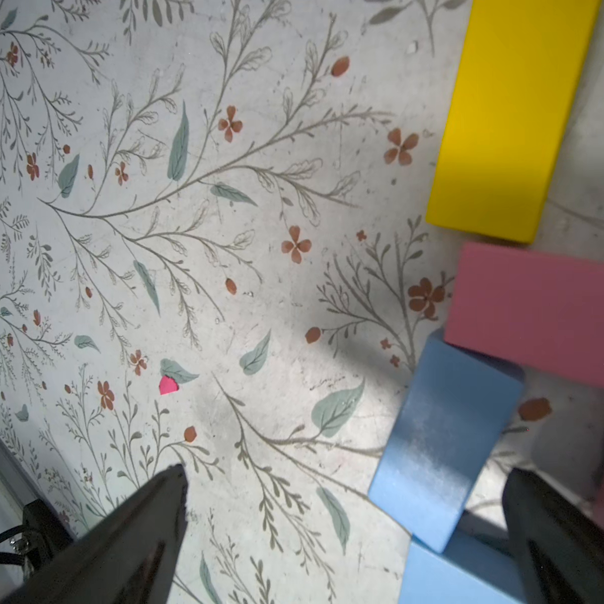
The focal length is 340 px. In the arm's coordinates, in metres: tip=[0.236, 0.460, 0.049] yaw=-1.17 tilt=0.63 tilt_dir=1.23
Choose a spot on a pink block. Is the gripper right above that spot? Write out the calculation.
Pink block: at (593, 318)
Where the gripper would land: (384, 452)
Gap right in the image ≈ 0.057 m
Gap up in the image ≈ 0.047 m
Image right, in the arm's axes = (cos(yaw), sin(yaw)) = (cos(-1.17), sin(-1.17)) = (0.390, -0.921)
Image up, in the arm's axes = (-sin(yaw), cos(yaw)) = (0.921, 0.390)
Move = gap right × image right + gap up × image up = 0.057 × (0.390, -0.921) + 0.047 × (0.921, 0.390) = (0.066, -0.034) m
New position = tip + move = (0.236, 0.460) + (0.066, -0.034) = (0.302, 0.426) m
Distance to move = √(0.066² + (-0.034)²) = 0.074 m
Lined up (within 0.02 m)? 0.074 ≥ 0.02, so no
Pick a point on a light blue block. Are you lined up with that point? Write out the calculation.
Light blue block: at (446, 445)
Where the gripper would land: (384, 452)
Gap right in the image ≈ 0.020 m
Gap up in the image ≈ 0.007 m
Image right, in the arm's axes = (cos(yaw), sin(yaw)) = (cos(-1.17), sin(-1.17)) = (0.390, -0.921)
Image up, in the arm's axes = (-sin(yaw), cos(yaw)) = (0.921, 0.390)
Move = gap right × image right + gap up × image up = 0.020 × (0.390, -0.921) + 0.007 × (0.921, 0.390) = (0.014, -0.016) m
New position = tip + move = (0.236, 0.460) + (0.014, -0.016) = (0.250, 0.444) m
Distance to move = √(0.014² + (-0.016)²) = 0.021 m
Lined up (within 0.02 m)? 0.021 ≥ 0.02, so no
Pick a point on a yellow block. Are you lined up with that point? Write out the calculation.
Yellow block: at (508, 120)
Where the gripper would land: (384, 452)
Gap right in the image ≈ 0.036 m
Gap up in the image ≈ 0.095 m
Image right, in the arm's axes = (cos(yaw), sin(yaw)) = (cos(-1.17), sin(-1.17)) = (0.390, -0.921)
Image up, in the arm's axes = (-sin(yaw), cos(yaw)) = (0.921, 0.390)
Move = gap right × image right + gap up × image up = 0.036 × (0.390, -0.921) + 0.095 × (0.921, 0.390) = (0.102, 0.004) m
New position = tip + move = (0.236, 0.460) + (0.102, 0.004) = (0.338, 0.464) m
Distance to move = √(0.102² + 0.004²) = 0.102 m
Lined up (within 0.02 m)? 0.102 ≥ 0.02, so no
